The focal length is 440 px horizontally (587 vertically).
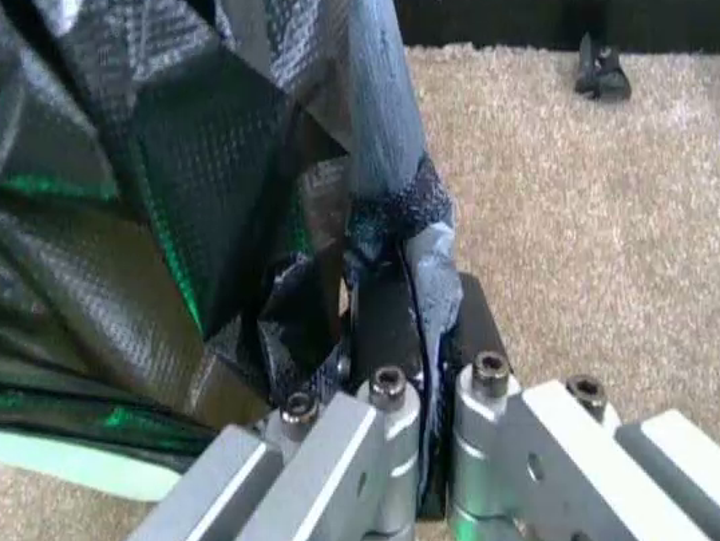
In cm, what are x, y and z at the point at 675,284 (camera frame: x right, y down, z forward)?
(24.8, 0.8, 34.0)

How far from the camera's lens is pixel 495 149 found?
395 mm

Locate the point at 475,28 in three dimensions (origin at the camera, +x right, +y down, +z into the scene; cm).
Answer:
(11.7, -18.4, 43.6)

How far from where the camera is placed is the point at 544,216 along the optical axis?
0.37 m

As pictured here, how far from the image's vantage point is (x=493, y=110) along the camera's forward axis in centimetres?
41.4

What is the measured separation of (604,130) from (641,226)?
3.25 inches

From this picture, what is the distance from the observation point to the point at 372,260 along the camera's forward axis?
124mm

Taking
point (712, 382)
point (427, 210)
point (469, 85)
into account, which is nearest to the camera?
point (427, 210)

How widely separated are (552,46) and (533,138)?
9.8cm

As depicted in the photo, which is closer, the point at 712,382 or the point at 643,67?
the point at 712,382

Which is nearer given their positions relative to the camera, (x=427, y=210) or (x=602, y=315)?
(x=427, y=210)

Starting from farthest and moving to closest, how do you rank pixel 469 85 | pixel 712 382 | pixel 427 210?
pixel 469 85
pixel 712 382
pixel 427 210

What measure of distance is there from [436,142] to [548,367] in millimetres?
178

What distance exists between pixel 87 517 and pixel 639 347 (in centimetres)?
39.4

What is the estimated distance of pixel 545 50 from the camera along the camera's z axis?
1.455 feet

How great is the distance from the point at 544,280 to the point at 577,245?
0.04 meters

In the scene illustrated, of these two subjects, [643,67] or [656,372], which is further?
[643,67]

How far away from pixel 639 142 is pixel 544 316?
176 millimetres

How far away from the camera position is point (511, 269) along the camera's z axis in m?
0.35

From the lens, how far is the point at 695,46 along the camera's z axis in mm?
435

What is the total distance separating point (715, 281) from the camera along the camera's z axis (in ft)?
1.11

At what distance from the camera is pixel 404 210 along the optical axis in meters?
0.12

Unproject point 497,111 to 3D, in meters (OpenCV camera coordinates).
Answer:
(0.131, -0.114, 0.413)
